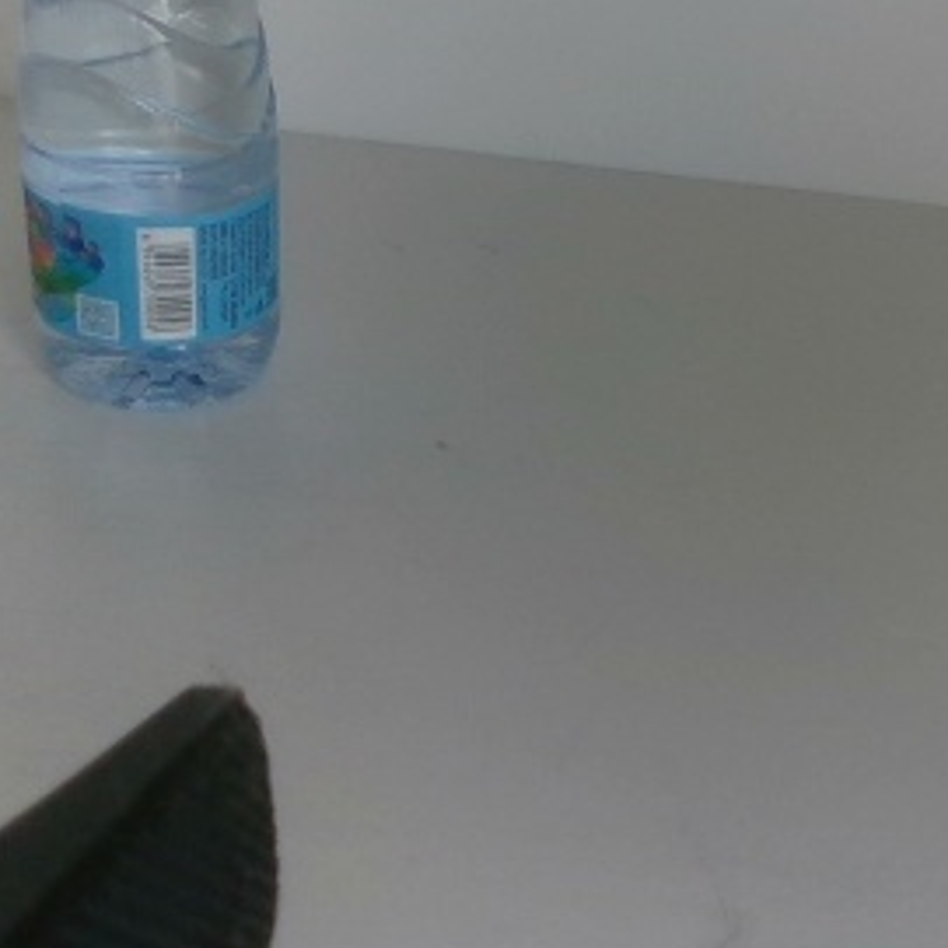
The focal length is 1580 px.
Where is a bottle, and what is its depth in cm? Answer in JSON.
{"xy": [148, 92], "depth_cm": 40.4}
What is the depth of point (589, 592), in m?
0.40
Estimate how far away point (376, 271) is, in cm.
54.8
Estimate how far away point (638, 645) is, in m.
0.38
